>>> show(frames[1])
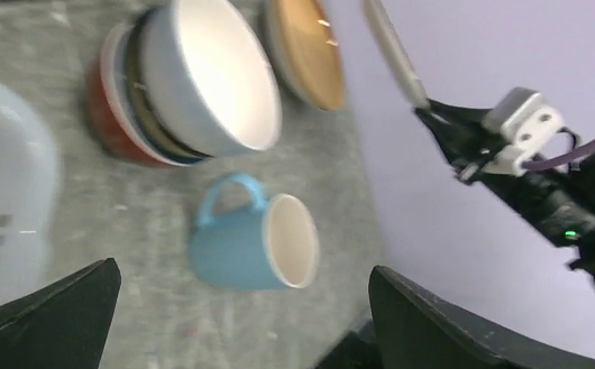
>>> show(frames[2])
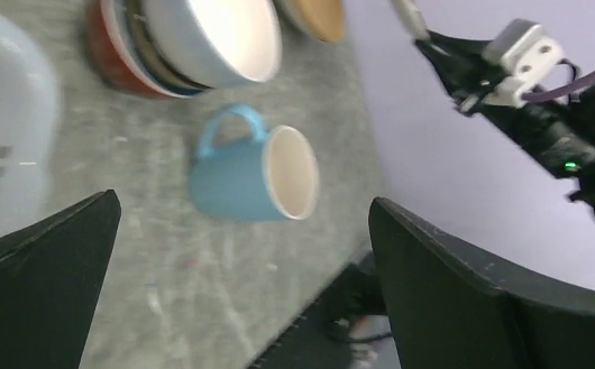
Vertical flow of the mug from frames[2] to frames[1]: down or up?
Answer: Down
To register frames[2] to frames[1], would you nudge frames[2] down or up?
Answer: Down
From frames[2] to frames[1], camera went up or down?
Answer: Up
